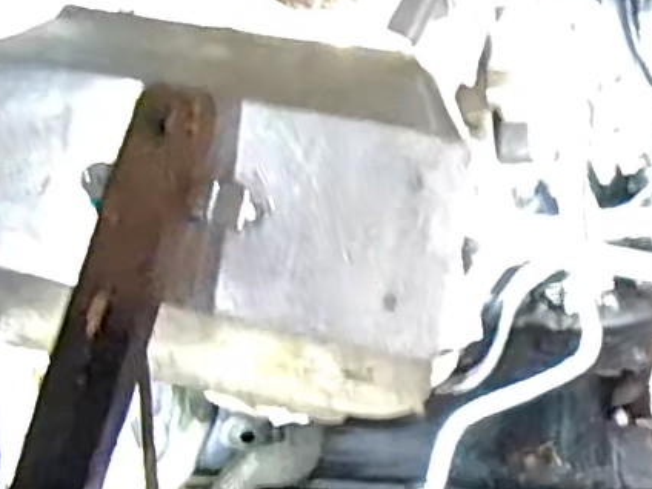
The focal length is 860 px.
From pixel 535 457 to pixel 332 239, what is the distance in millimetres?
610

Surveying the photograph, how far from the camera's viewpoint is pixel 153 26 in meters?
0.39

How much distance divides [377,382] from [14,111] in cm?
19.5

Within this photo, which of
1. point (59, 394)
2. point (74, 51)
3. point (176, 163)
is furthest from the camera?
point (74, 51)

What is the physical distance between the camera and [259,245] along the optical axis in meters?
0.35

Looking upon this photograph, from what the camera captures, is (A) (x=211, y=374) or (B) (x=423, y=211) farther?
(A) (x=211, y=374)

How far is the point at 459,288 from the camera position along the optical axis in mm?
526

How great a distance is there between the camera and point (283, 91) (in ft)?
1.18

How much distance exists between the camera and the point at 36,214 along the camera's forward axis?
0.37m

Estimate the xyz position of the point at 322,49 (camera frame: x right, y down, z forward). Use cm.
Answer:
(-0.2, -8.4, 37.2)

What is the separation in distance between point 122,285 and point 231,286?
0.05 m

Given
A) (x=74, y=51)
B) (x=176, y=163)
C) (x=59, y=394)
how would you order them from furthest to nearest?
(x=74, y=51) > (x=176, y=163) > (x=59, y=394)

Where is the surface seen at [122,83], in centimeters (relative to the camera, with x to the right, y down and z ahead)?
(-8.9, -7.0, 36.7)

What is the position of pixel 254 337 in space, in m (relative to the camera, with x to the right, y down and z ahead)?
(-0.031, 0.039, 0.359)

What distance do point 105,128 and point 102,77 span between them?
0.02 metres

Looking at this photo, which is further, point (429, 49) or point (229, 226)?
point (429, 49)

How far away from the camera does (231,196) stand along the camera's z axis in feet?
1.15

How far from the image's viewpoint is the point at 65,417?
306 mm

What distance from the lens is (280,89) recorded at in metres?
0.36

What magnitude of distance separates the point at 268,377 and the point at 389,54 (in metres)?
0.15

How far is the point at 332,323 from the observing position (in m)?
0.35

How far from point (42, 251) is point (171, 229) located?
0.231 ft

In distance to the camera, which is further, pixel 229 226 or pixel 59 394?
pixel 229 226
